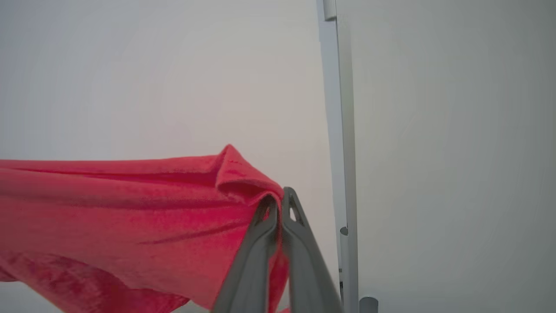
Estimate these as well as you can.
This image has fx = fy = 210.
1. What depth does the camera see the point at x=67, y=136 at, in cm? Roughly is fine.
37 cm.
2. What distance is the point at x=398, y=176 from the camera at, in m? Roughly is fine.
0.40 m.
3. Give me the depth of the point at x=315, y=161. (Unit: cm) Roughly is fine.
36 cm.
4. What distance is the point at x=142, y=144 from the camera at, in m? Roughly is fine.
0.36 m.
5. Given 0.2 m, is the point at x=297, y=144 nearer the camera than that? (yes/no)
No.
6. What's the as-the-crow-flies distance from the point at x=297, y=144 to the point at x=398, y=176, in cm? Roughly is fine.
21 cm.
